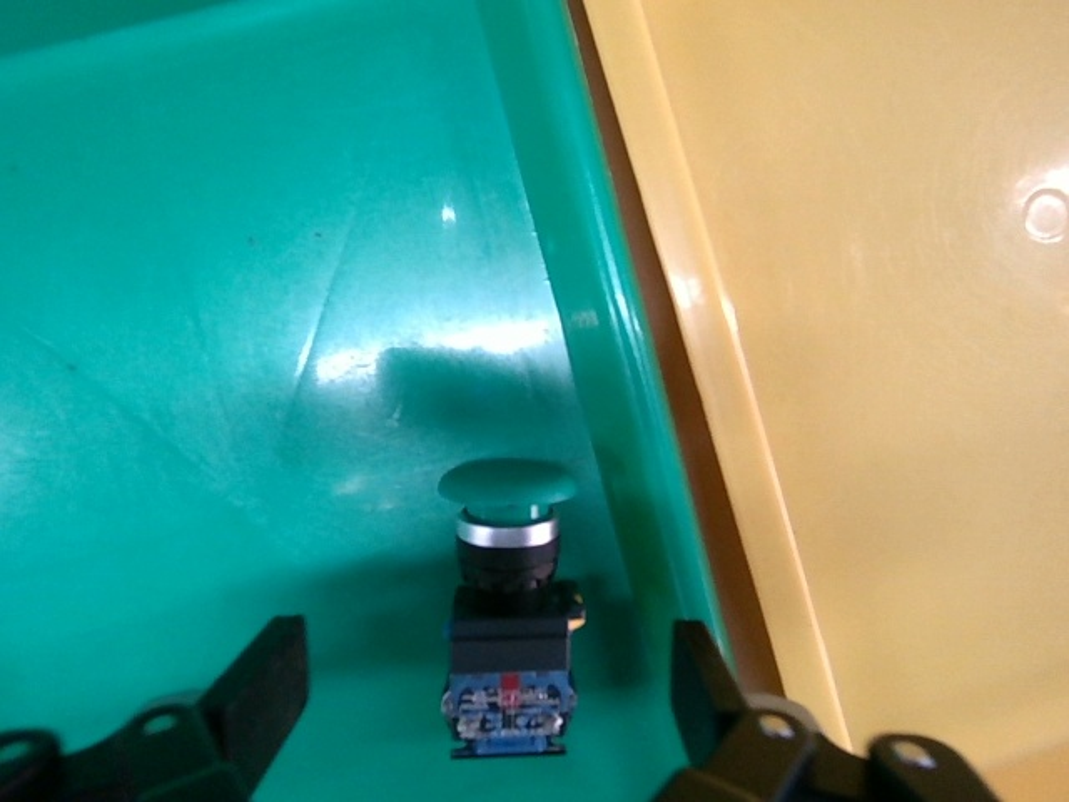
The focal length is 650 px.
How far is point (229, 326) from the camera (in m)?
0.194
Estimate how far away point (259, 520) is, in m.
0.198
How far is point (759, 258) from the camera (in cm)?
20.2
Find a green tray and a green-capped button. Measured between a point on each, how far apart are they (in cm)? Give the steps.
Green tray: at (318, 268), depth ≈ 19.5 cm
Green-capped button: at (506, 492), depth ≈ 18.4 cm
Difference across the image ≈ 8.8 cm
Depth difference = 19.5 − 18.4 = 1.1 cm
Distance = √(difference across the image² + depth difference²) = √(8.8² + 1.1²) = 8.9 cm
